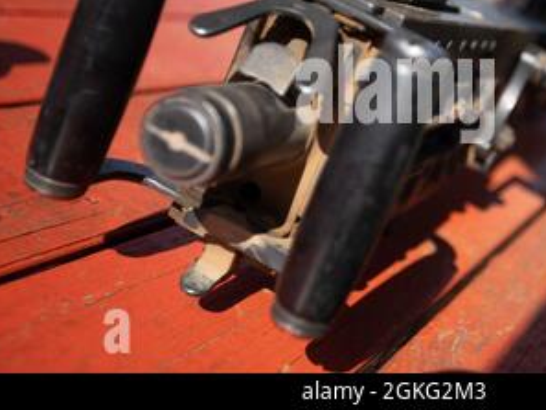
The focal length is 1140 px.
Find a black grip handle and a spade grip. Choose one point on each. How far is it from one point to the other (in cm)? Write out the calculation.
Black grip handle: at (350, 205), depth ≈ 49.8 cm
Spade grip: at (103, 52), depth ≈ 53.3 cm
Gap across the image ≈ 13.5 cm
Depth gap = 53.3 − 49.8 = 3.5 cm
Total distance = √(gap across the image² + depth gap²) = √(13.5² + 3.5²) = 13.9 cm
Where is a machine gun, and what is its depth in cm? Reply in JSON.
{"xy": [291, 118], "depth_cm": 54.7}
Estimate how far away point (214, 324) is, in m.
0.588
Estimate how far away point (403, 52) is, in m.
0.501
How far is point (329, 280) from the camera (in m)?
0.503
